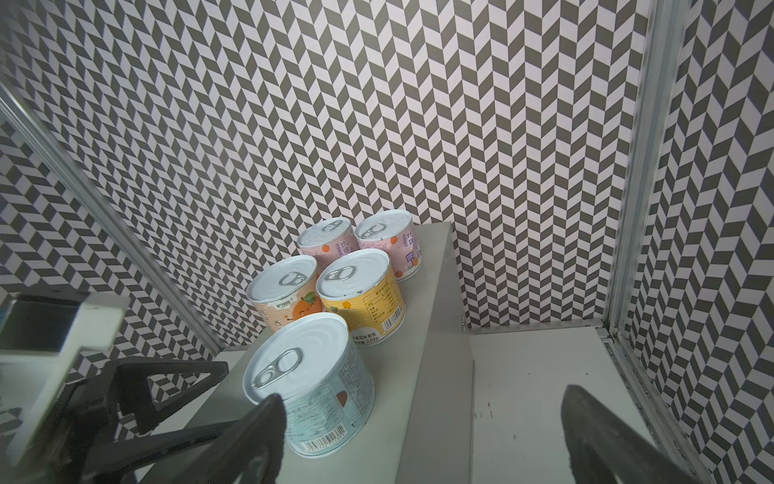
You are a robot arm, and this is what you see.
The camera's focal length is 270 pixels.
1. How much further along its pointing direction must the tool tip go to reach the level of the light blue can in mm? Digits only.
70
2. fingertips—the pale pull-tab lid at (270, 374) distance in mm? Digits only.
134
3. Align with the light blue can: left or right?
left
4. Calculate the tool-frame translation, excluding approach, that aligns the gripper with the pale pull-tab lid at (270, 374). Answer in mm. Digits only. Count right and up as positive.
-97, -62
